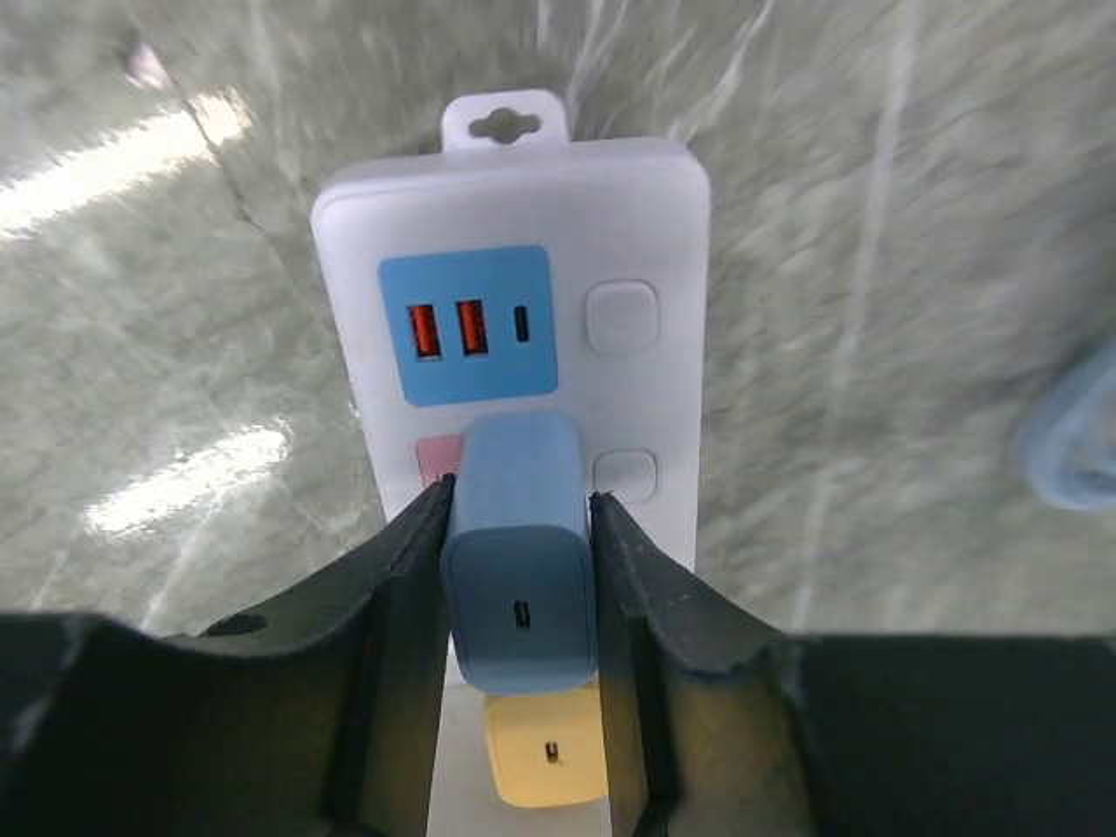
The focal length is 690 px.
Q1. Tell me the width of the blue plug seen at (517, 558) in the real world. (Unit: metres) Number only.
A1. 0.026

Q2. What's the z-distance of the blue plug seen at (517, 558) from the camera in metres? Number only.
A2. 0.121

